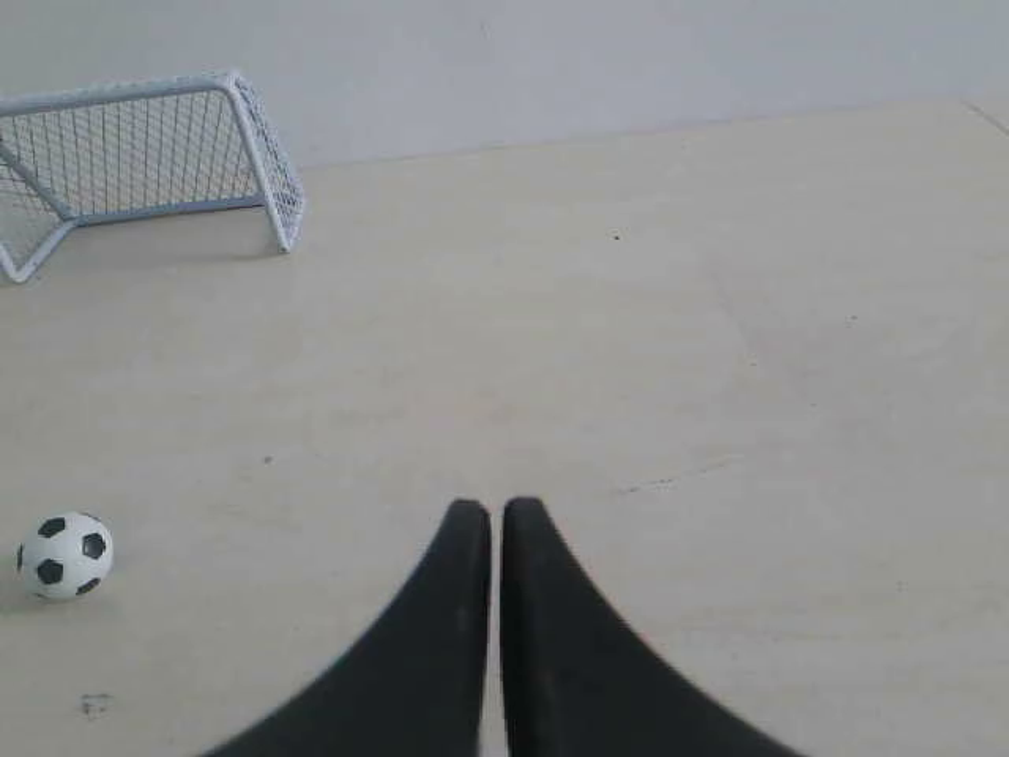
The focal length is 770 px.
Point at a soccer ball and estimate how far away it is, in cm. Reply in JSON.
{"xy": [63, 555], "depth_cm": 31.3}
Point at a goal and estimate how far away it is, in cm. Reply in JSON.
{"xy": [144, 158], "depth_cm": 63.9}
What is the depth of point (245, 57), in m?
0.62
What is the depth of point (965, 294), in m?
0.43
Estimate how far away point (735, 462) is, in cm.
34.7
